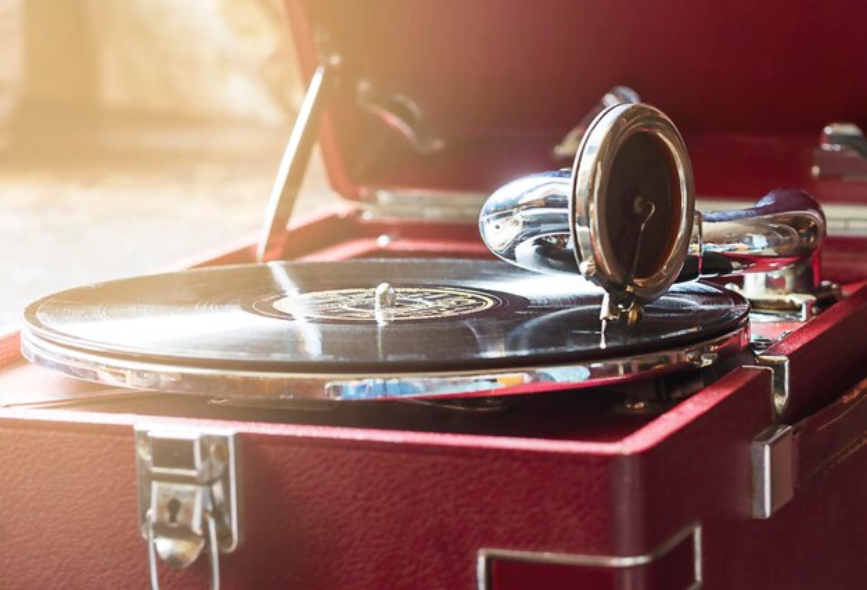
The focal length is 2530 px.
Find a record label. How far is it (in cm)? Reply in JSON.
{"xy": [395, 312], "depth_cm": 85.5}
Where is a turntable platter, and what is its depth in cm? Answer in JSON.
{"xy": [366, 327], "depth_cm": 82.6}
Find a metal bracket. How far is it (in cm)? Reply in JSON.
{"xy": [295, 161], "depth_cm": 106.8}
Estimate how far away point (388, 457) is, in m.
0.737
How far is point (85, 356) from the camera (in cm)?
80.5
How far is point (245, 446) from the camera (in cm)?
75.1
